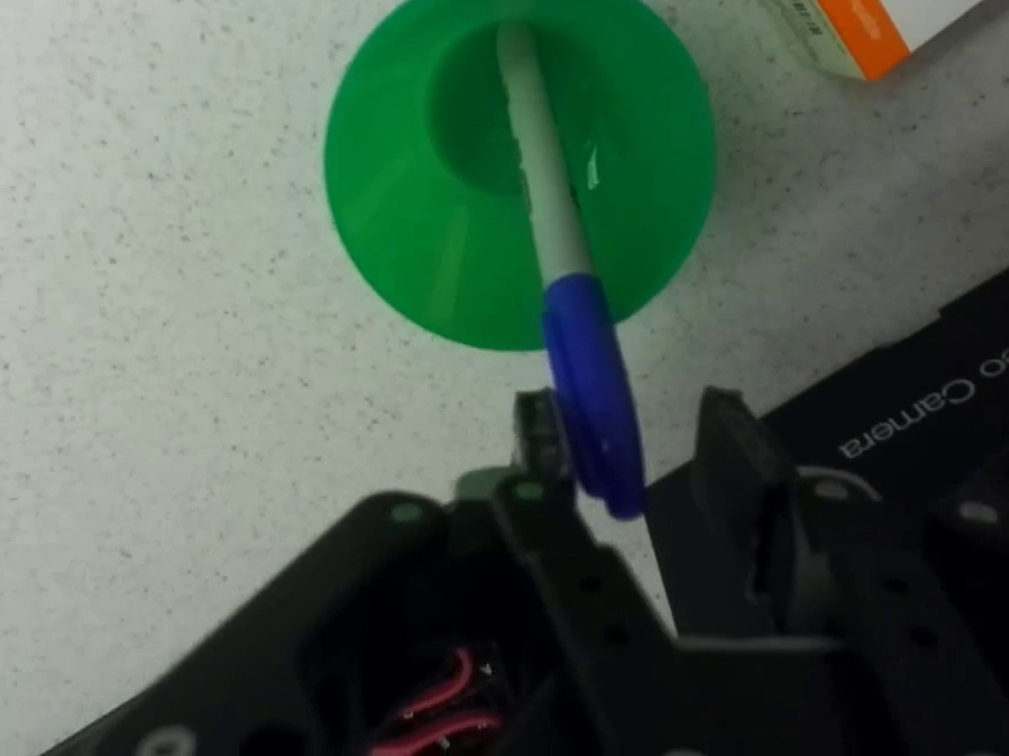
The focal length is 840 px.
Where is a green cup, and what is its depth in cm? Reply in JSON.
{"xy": [425, 193], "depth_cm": 18.6}
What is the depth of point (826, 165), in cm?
24.3
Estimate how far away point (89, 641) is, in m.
0.327
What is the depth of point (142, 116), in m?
0.241
